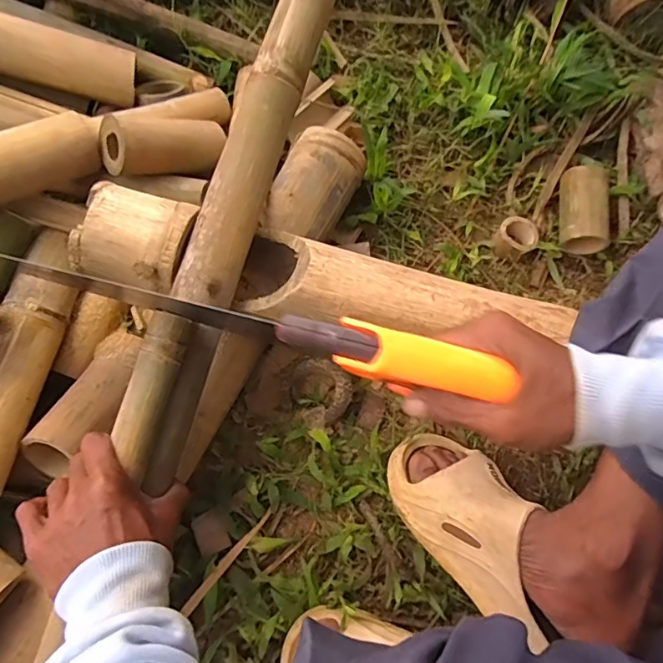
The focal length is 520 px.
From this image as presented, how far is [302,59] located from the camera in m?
0.491

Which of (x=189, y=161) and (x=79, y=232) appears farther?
(x=189, y=161)

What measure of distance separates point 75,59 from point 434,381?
1.813 ft

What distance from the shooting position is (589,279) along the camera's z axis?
0.649 m

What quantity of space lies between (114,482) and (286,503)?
218 mm

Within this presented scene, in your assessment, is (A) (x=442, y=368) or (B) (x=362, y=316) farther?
(B) (x=362, y=316)

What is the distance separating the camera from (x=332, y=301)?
46.3cm

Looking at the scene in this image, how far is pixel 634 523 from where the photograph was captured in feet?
1.385

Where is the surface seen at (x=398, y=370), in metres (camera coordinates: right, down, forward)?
(0.040, 0.023, 0.310)

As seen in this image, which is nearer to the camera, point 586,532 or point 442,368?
point 442,368

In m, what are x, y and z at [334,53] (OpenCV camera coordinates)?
(0.004, -0.381, 0.716)

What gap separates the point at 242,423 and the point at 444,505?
22.7 centimetres

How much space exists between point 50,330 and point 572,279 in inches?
23.60

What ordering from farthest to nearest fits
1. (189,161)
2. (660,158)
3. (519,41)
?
(519,41)
(660,158)
(189,161)

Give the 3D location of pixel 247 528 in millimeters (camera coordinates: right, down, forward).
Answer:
(-86, 201, 533)

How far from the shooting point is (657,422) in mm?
288

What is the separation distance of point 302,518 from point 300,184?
1.190 feet

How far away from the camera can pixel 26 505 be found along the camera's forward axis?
39.6cm

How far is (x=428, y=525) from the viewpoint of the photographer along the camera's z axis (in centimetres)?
50.1

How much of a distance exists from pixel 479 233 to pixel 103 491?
0.514 metres

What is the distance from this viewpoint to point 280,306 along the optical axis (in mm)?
464

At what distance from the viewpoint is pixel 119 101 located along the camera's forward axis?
0.614 meters

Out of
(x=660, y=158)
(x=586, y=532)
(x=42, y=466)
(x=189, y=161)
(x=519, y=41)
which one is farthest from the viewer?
(x=519, y=41)
